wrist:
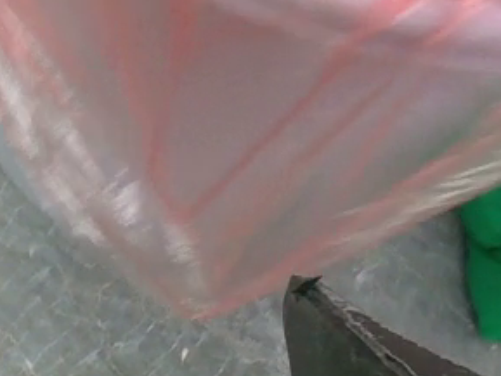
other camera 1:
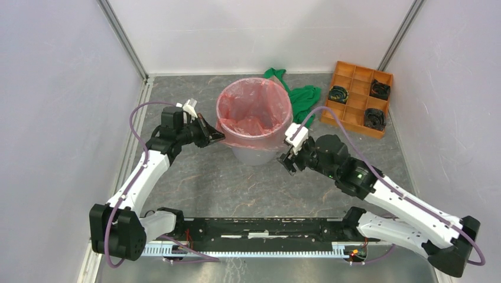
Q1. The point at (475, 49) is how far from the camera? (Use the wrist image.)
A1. 13.4 centimetres.

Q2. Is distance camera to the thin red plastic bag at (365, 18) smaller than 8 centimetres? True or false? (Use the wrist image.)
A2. False.

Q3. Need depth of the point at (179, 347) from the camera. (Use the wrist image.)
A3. 37.2 centimetres.

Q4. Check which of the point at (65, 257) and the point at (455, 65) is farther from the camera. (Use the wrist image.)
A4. The point at (65, 257).

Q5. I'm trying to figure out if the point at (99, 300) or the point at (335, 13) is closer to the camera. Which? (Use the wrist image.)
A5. The point at (335, 13).

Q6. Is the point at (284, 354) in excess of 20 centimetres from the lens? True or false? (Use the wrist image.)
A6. True.

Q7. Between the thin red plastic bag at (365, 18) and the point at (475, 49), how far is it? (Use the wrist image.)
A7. 2.0 centimetres.

